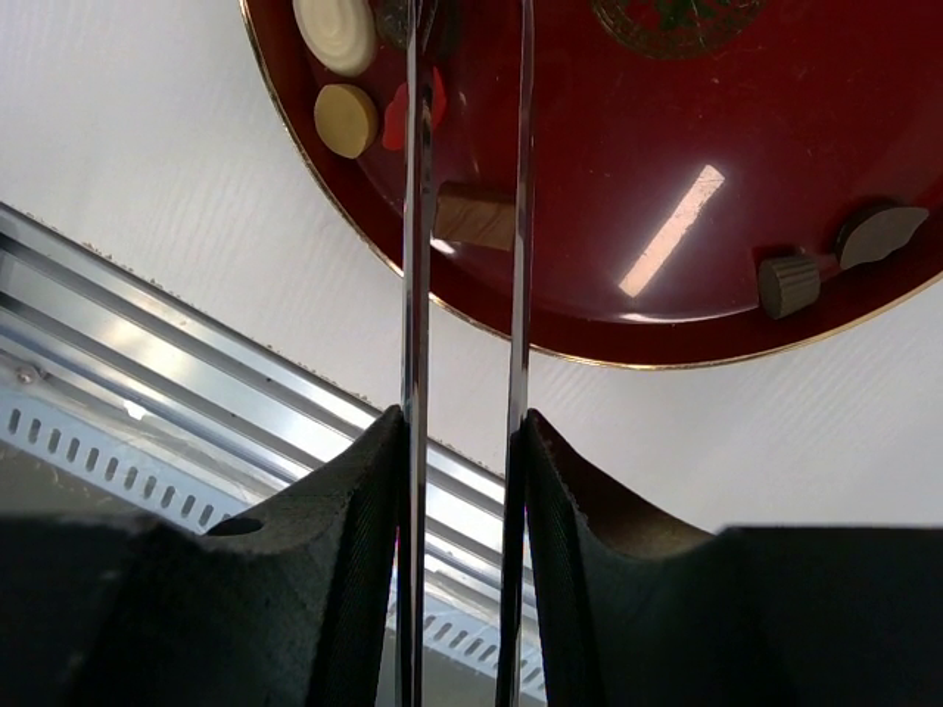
The plate seen at 588,176 — how far ahead of the fingertips along the approach axis? Round it. Answer: 0.12 metres
Where does the plate seen at 588,176 sit, left or right, with respect to the gripper? Answer: Right
